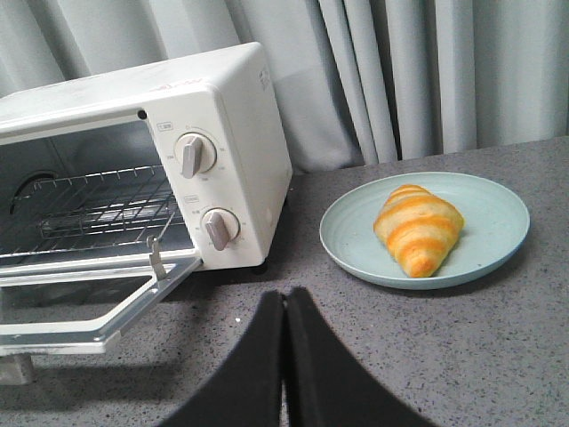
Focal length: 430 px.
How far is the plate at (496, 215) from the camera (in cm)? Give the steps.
Actual size ≈ 19.2 cm
Edges: (320, 230), (527, 230)
Apparent size = 527 − 320 = 207 px
Distance = focal length × actual size ÷ apparent size = 430 × 19.2 ÷ 207 = 39.9 cm
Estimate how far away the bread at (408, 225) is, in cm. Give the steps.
Actual size ≈ 7.8 cm
Edges: (382, 208), (448, 252)
Apparent size = √((448 − 382)² + (252 − 208)²) = 79 px
Distance = focal length × actual size ÷ apparent size = 430 × 7.8 ÷ 79 = 42.5 cm
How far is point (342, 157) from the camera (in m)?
0.684
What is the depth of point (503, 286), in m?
0.365
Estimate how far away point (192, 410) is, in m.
0.065
